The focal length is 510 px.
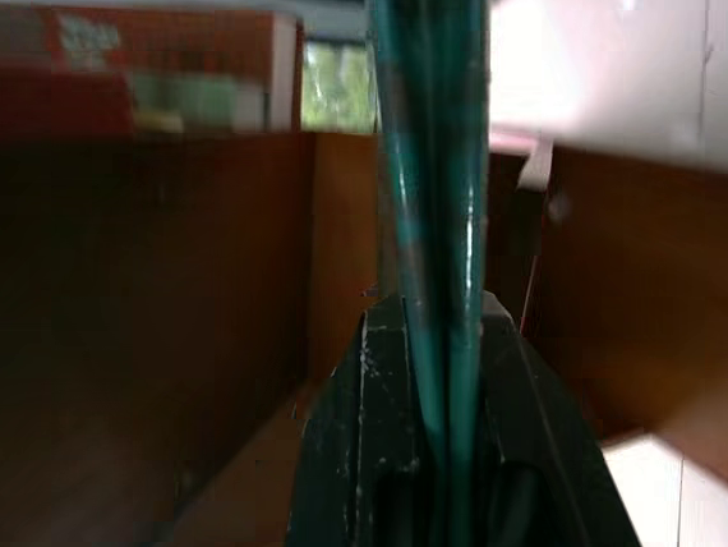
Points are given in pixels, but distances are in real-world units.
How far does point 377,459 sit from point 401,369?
0.013 meters

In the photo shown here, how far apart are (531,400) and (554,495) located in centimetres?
1.2

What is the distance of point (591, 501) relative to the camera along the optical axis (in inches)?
2.17

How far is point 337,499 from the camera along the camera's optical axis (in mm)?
56

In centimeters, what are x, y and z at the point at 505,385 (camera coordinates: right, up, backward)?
(1.8, -1.4, -6.4)

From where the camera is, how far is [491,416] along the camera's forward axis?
0.198 feet

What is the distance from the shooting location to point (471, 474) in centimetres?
6.3

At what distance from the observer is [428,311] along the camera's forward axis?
0.062 meters

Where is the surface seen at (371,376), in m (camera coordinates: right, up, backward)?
(0.001, -0.014, -0.066)

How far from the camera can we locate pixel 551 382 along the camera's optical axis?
0.065 metres

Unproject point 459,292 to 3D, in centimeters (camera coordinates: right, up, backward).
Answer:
(1.2, -0.2, -6.2)

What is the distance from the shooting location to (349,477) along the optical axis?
0.188 feet

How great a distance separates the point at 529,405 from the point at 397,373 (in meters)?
0.017

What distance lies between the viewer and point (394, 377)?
0.066 m

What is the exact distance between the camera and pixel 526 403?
0.204ft
